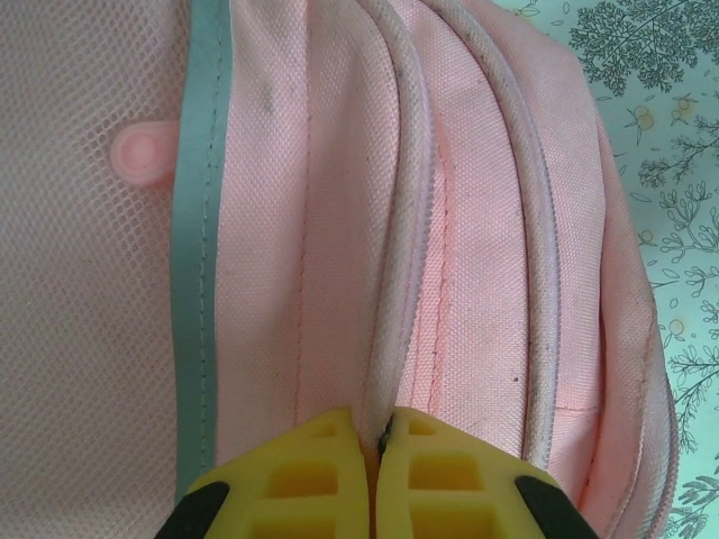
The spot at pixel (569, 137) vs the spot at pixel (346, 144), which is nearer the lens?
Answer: the spot at pixel (346, 144)
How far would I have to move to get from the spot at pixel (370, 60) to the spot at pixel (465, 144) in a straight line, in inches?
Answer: around 1.2 inches
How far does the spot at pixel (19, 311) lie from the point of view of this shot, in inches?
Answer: around 3.3 inches
